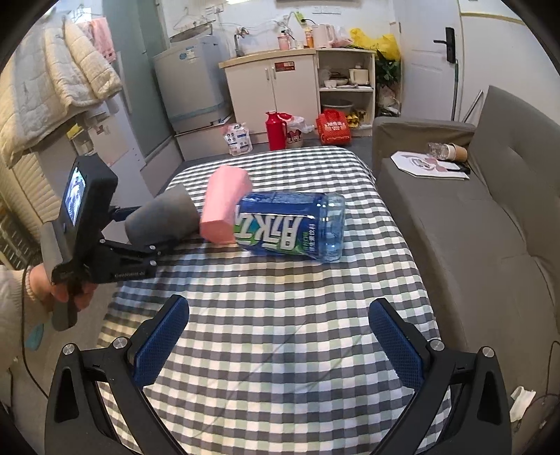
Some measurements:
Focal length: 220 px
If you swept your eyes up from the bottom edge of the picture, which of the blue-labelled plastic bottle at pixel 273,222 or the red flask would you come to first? the blue-labelled plastic bottle
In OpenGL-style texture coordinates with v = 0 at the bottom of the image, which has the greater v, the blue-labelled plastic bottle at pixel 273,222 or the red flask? the red flask
